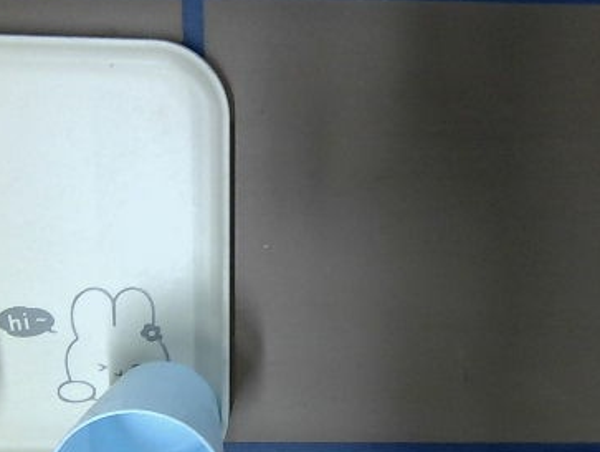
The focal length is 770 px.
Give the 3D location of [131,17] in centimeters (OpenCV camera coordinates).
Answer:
(-7.8, -9.7, 36.0)

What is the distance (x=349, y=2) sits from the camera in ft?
1.19

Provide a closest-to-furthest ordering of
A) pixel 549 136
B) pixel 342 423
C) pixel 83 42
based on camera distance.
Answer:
pixel 83 42, pixel 549 136, pixel 342 423

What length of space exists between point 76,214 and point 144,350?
0.08 metres

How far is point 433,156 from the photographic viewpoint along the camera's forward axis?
37.7 cm

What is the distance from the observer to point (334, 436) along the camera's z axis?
1.336 feet

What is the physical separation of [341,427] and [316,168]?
140mm

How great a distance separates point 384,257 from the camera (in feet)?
1.27

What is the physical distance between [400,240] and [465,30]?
0.10 metres

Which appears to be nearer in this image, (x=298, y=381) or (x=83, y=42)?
(x=83, y=42)

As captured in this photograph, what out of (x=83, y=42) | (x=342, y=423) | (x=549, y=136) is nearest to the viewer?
(x=83, y=42)

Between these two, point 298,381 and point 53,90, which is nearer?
point 53,90

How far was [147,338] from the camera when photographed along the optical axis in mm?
392

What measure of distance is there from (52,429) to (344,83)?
23.4 cm

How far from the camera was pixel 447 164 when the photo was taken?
1.240 ft

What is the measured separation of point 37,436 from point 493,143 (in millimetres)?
279

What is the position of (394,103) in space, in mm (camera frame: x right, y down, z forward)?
(45, -59, 371)

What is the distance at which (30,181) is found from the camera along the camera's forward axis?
1.225 ft

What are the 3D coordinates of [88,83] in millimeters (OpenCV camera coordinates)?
(-99, -67, 364)

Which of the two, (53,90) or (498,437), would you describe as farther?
(498,437)

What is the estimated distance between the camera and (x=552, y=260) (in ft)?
1.28

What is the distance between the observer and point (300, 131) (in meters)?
0.37

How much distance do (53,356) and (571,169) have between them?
27.8 centimetres
